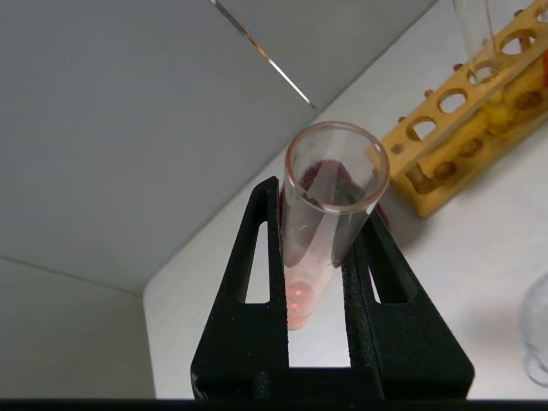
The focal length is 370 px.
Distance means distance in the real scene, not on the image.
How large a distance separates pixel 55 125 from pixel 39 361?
46.6 centimetres

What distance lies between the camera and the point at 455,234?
0.33m

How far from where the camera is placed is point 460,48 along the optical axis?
0.40 metres

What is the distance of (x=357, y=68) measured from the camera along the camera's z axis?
0.47 m

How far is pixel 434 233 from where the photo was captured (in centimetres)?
33.6

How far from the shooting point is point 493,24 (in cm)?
38.7

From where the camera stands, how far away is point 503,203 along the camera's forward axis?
0.31 m

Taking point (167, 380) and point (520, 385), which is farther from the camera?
point (167, 380)

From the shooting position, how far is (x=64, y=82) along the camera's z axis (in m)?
0.36

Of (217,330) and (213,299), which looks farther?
(213,299)

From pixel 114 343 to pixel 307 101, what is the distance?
0.55 m

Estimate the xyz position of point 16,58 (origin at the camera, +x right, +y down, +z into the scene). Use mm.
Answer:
(-235, -134, 333)

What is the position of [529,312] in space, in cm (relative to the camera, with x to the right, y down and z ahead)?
(18.5, 7.8, 26.4)

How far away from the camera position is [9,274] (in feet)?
1.61

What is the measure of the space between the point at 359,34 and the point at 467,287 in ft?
1.03

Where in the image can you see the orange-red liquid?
(294,300)

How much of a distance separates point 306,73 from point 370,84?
0.08m

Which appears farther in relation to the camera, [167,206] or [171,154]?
[167,206]
